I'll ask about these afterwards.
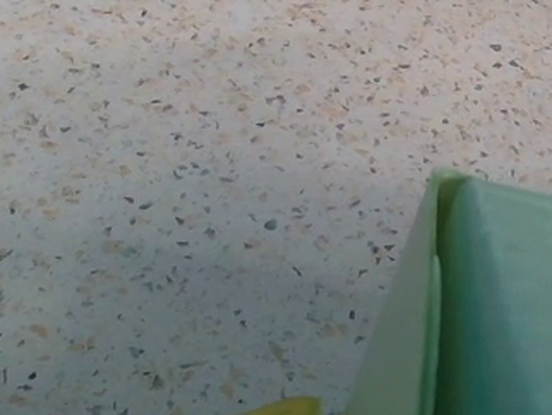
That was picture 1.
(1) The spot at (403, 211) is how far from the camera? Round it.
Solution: Approx. 18 cm
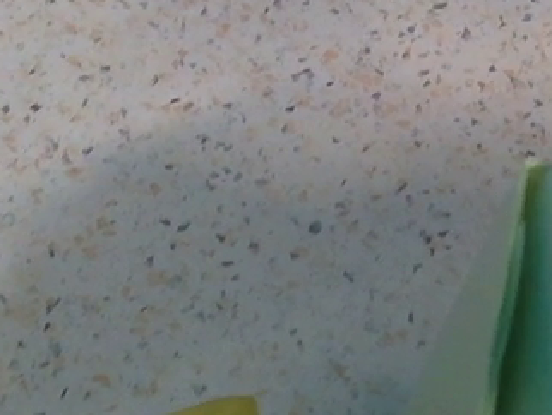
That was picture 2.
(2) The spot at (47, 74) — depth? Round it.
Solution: Approx. 18 cm
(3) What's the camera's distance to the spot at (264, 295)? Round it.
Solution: Approx. 16 cm
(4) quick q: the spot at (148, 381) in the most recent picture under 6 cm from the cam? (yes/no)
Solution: No
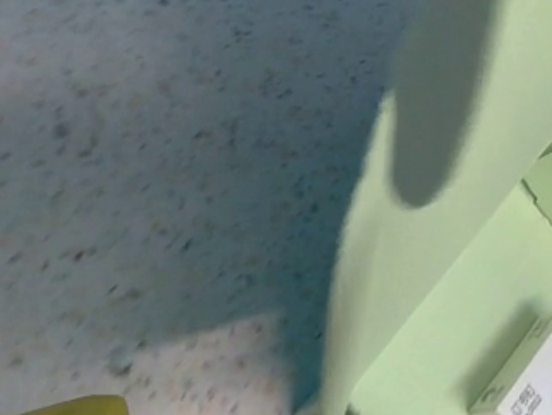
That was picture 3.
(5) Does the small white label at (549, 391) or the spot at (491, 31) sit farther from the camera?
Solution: The small white label at (549, 391)
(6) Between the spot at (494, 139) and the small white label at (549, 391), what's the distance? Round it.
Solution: Approx. 10 cm
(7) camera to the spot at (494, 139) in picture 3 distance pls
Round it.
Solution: Approx. 18 cm
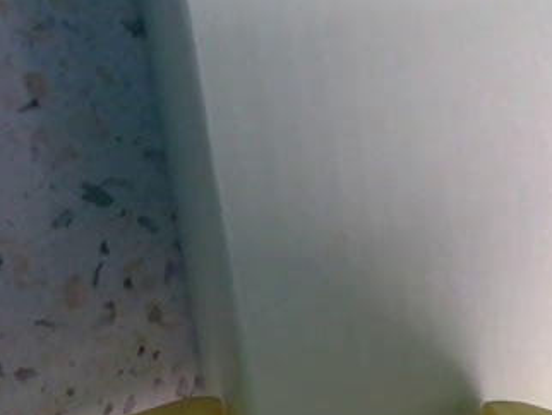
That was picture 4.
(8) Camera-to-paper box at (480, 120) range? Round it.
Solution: Approx. 8 cm
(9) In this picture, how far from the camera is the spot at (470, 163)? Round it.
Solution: Approx. 8 cm
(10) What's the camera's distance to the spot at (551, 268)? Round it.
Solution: Approx. 9 cm
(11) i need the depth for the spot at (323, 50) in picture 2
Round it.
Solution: Approx. 18 cm
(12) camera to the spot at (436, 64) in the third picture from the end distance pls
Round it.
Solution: Approx. 18 cm
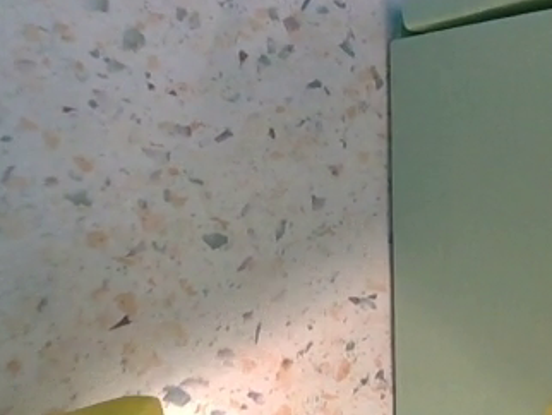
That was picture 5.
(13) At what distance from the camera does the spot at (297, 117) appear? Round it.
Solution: Approx. 12 cm
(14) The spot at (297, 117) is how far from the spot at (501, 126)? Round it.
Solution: Approx. 4 cm
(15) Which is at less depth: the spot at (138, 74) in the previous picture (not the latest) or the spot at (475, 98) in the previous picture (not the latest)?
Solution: The spot at (475, 98) in the previous picture (not the latest)
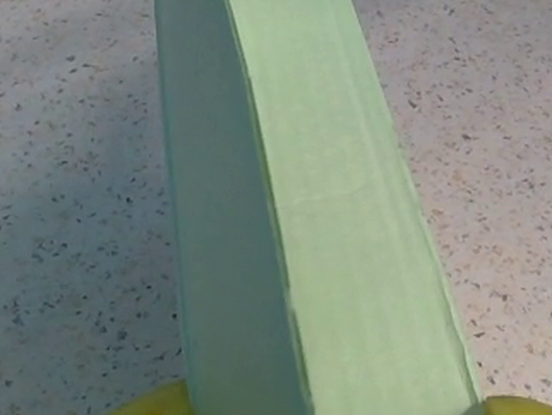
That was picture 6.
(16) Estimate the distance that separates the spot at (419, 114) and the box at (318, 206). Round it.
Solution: Approx. 23 cm
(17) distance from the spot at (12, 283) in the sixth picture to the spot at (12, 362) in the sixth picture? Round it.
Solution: Approx. 3 cm
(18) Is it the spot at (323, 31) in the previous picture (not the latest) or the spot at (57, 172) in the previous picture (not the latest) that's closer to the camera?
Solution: The spot at (57, 172) in the previous picture (not the latest)
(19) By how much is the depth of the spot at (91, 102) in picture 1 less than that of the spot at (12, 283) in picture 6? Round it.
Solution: 6 cm
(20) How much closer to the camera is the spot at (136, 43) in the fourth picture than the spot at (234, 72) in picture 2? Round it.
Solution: 8 cm
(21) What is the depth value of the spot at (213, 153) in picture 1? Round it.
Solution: Approx. 19 cm
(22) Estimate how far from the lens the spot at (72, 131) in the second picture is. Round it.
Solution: Approx. 18 cm
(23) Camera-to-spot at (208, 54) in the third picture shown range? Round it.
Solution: Approx. 24 cm
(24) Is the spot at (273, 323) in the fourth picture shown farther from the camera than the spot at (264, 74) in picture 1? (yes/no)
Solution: No
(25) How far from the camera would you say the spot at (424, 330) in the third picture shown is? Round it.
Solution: Approx. 23 cm
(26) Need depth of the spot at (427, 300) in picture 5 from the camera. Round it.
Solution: Approx. 13 cm
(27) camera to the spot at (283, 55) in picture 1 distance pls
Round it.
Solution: Approx. 21 cm
